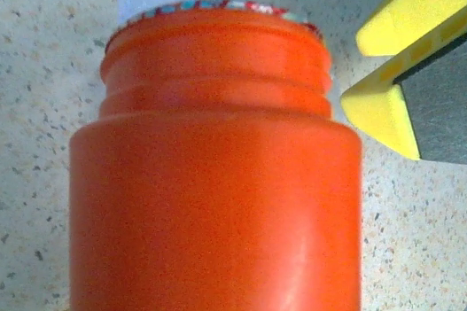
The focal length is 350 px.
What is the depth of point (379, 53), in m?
0.20
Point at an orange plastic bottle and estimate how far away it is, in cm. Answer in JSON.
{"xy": [215, 190], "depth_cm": 4.8}
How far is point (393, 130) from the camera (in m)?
0.13
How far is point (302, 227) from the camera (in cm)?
5.1
